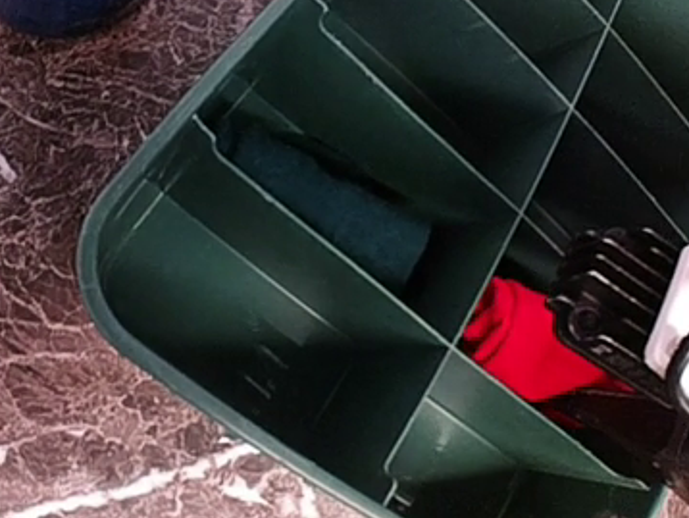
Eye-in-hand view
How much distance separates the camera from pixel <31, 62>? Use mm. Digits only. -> 233
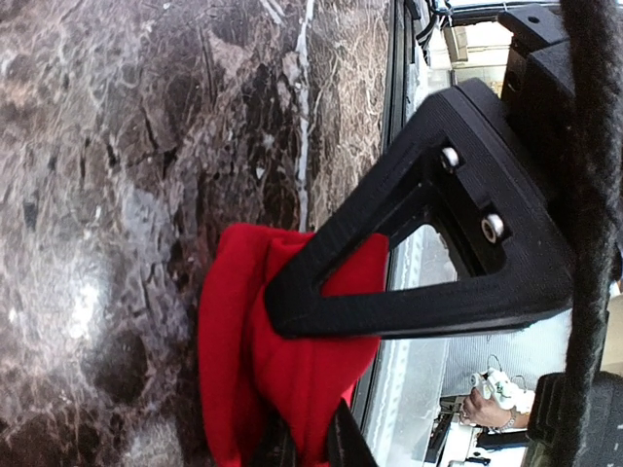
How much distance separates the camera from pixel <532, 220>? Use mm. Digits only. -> 61
